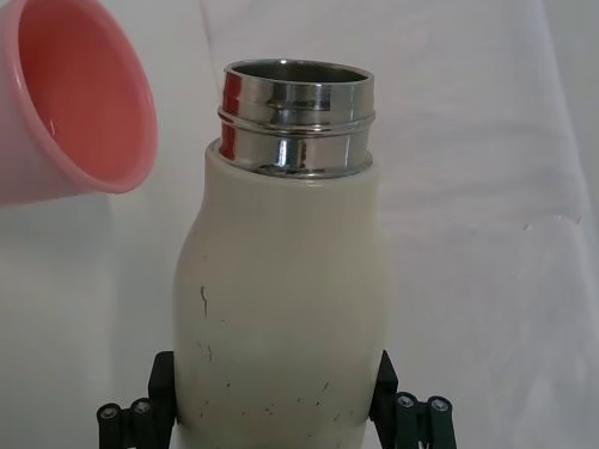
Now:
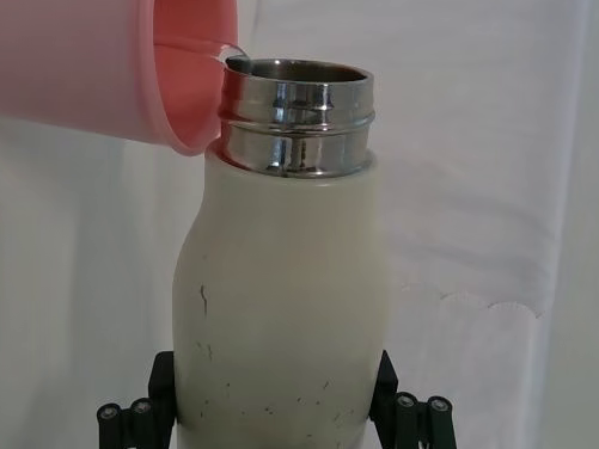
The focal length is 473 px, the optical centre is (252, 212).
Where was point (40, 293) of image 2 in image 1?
[67, 352]
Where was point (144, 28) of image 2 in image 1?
[21, 103]
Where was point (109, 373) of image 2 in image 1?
hidden
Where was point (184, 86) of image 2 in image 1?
[112, 131]
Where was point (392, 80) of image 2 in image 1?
[354, 45]
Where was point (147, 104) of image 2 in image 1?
[54, 164]
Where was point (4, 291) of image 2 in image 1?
[30, 360]
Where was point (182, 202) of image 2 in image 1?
[189, 228]
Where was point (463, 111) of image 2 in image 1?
[431, 49]
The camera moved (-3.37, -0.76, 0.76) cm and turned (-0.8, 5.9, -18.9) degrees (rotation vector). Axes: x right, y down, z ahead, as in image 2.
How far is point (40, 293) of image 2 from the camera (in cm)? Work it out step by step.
In image 1: (67, 352)
Lens distortion: small
With the camera's turn undone = (67, 352) rotated by (0.8, -5.9, 18.9) degrees = (-27, 273)
Shift in x = -27 - 40 = -67 px
Pixels from centre = -27 - 252 = -279 px
Depth = (focal length · move right - pixels from centre · move ahead) / shift = (473 · (-3.37) - (-279) · 0.76) / (-67) = (-1594.01 - (-212.04)) / (-67) = -1381.97 / (-67) = 20.6 cm
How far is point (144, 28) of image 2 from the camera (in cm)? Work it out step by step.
In image 1: (21, 103)
Lens distortion: small
With the camera's turn undone = (21, 103) rotated by (0.8, -5.9, 18.9) degrees = (10, 9)
Shift in x = 10 - 144 = -134 px
Pixels from centre = 10 - 252 = -242 px
Depth = (focal length · move right - pixels from centre · move ahead) / shift = (473 · (-3.37) - (-242) · 0.76) / (-134) = (-1594.01 - (-183.92)) / (-134) = -1410.09 / (-134) = 10.5 cm
